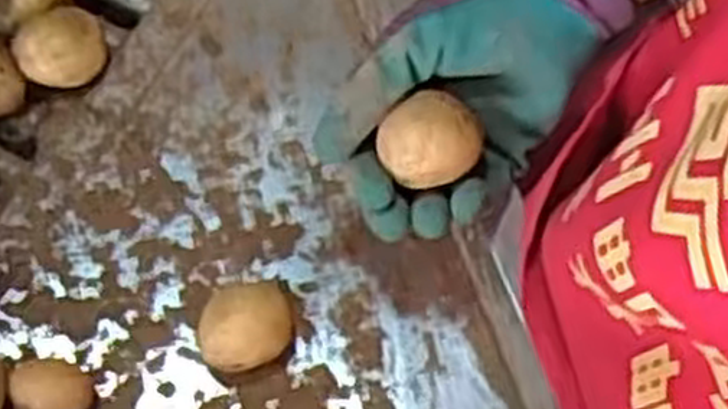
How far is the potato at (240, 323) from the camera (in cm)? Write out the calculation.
Opposite edges: (196, 329), (296, 329)
Real size ≈ 4.8 cm
Size in pixels = 296 − 196 = 100 px
Focal length ≈ 1120 px
Distance from the camera = focal length × real size ÷ size in pixels = 1120 × 4.8 ÷ 100 = 53.8 cm
